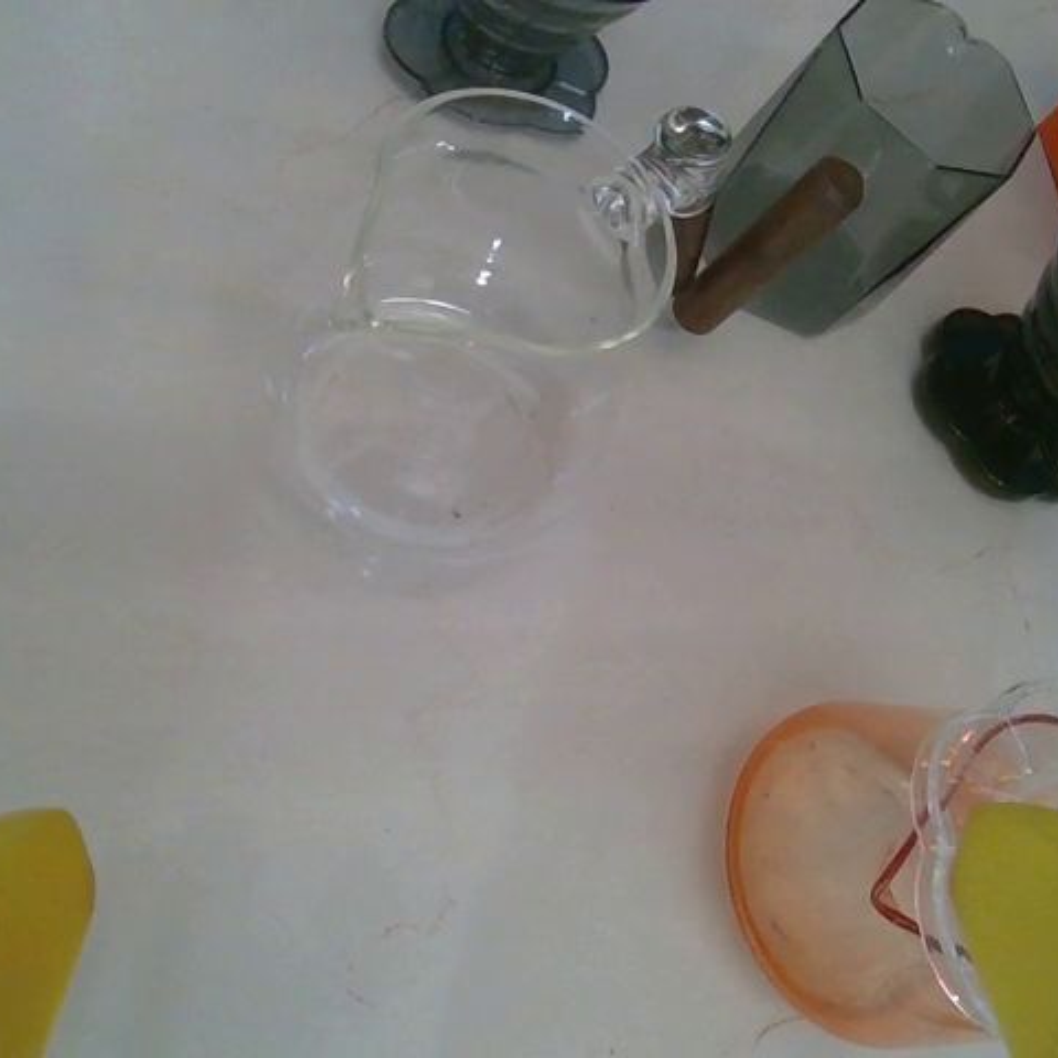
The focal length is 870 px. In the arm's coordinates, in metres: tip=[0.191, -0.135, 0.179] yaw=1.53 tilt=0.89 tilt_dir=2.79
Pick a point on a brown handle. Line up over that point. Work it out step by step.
Brown handle: at (825, 197)
Where the gripper would land: (315, 869)
Error right in the picture ~ 0.130 m
Error up in the picture ~ 0.191 m
Picture right, in the arm's axes = (cos(yaw), sin(yaw)) = (cos(1.53), sin(1.53)) = (0.041, 0.999)
Picture up, in the arm's axes = (-sin(yaw), cos(yaw)) = (-0.999, 0.041)
Move = error right * picture right + error up * picture up = 0.130 * (0.041, 0.999) + 0.191 * (-0.999, 0.041) = (-0.185, 0.138) m
Goal = tip + move = (0.191, -0.135) + (-0.185, 0.138) = (0.006, 0.003) m
Distance to move = sqrt((-0.185)**2 + 0.138**2) = 0.231 m
Lined up to begin with (within 0.02 m)? 0.231 >= 0.02, so no
